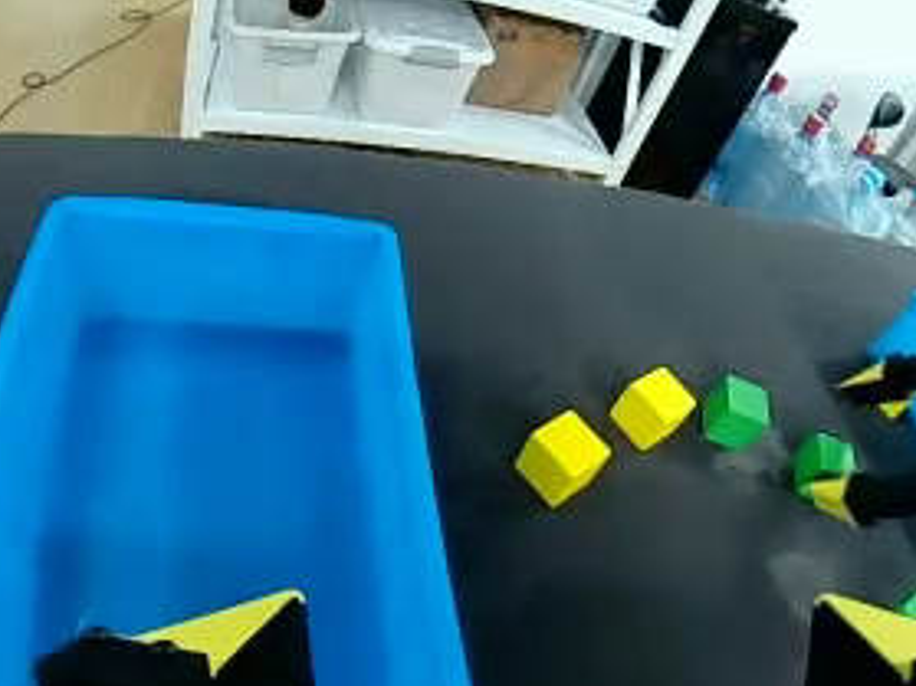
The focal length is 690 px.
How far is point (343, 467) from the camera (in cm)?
30.5
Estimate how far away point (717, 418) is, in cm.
39.7
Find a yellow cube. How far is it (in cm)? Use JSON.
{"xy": [566, 454], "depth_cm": 32.9}
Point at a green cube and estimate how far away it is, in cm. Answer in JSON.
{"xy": [733, 411], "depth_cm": 38.4}
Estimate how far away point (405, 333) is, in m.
0.279
